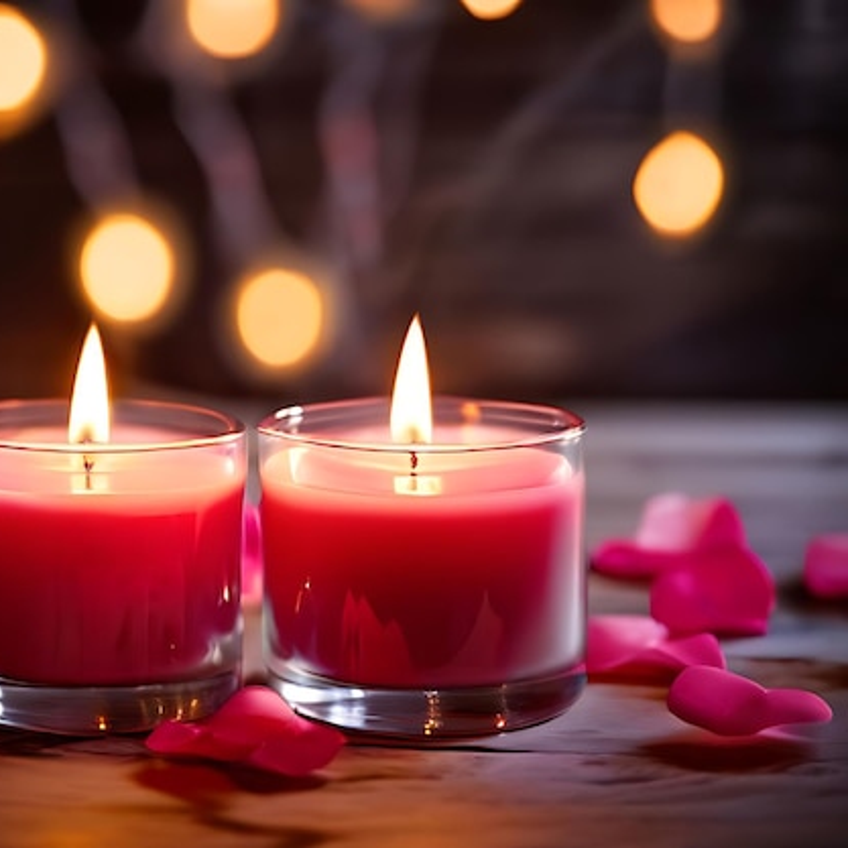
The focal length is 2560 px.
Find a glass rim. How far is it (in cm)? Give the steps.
Location: (513, 411)
Endpoints: (257, 428), (582, 424)
Span in pixels = sqrt((582 - 257)**2 + (428 - 424)**2) = 325 px
Real span ~ 7.6 cm
Distance = focal length * real span / span in pixels = 2560 * 7.6 / 325 = 59.9 cm
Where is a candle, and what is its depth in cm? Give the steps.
Location: (426, 558)
Endpoints: (413, 326), (462, 733)
Span in pixels = sqrt((462 - 413)**2 + (733 - 326)**2) = 410 px
Real span ~ 9.0 cm
Distance = focal length * real span / span in pixels = 2560 * 9.0 / 410 = 56.2 cm
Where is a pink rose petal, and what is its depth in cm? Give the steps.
Location: (253, 735)
Endpoints: (153, 731), (344, 741)
Span in pixels = sqrt((344 - 153)**2 + (741 - 731)**2) = 191 px
Real span ~ 4.1 cm
Distance = focal length * real span / span in pixels = 2560 * 4.1 / 191 = 55.0 cm
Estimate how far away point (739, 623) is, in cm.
64.1
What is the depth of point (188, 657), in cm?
56.5
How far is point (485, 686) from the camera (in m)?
0.560
